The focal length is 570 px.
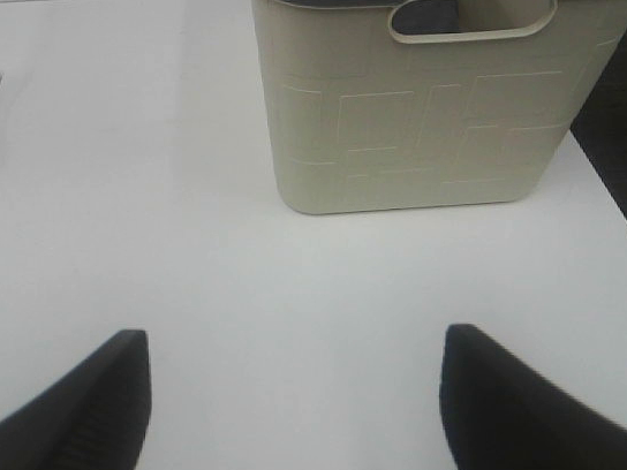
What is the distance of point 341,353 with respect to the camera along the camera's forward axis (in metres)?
0.394

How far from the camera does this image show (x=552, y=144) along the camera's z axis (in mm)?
423

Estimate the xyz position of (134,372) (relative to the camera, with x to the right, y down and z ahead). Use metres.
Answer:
(-0.033, 0.025, 0.106)

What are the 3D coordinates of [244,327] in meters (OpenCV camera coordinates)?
(-0.048, 0.065, 0.404)

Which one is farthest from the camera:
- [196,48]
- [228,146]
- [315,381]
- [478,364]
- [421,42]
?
[196,48]

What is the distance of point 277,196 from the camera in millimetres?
485

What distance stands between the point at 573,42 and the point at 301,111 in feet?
0.545

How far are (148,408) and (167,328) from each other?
29.4cm

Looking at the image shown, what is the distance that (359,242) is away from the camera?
1.493 ft

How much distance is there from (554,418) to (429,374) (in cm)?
31.1

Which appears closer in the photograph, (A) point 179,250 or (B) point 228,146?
(A) point 179,250

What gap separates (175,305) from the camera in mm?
413

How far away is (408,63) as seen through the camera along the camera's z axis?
0.345 m

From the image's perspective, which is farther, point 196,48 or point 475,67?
point 196,48

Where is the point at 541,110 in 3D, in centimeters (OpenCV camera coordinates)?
(15.1, -8.3, 38.9)

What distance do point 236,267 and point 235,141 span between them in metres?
0.144

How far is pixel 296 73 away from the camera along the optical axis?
0.349m

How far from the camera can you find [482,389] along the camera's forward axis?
0.102m

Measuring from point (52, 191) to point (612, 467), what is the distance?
0.485 meters

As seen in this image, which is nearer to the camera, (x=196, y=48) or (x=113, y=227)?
(x=113, y=227)

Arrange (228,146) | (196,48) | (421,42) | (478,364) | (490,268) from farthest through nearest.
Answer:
(196,48), (228,146), (490,268), (421,42), (478,364)

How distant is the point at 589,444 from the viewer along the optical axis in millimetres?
78

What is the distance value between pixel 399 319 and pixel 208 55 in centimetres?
36.6
